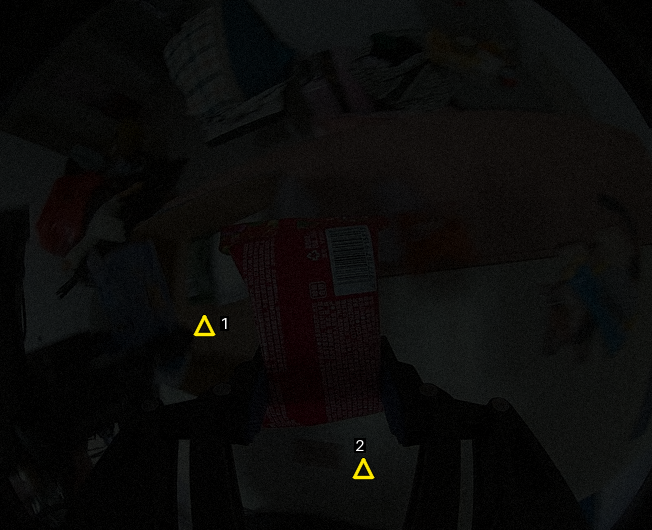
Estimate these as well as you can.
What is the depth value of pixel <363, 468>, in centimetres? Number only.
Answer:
27
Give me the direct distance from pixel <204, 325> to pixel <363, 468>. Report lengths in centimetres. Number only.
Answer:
34
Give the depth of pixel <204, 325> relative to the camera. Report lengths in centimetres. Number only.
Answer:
39
